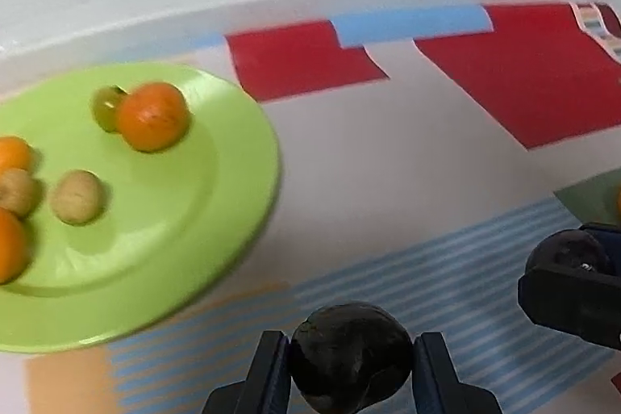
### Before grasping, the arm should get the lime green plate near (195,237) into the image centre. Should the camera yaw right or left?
left

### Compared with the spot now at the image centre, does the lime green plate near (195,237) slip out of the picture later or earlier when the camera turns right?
earlier

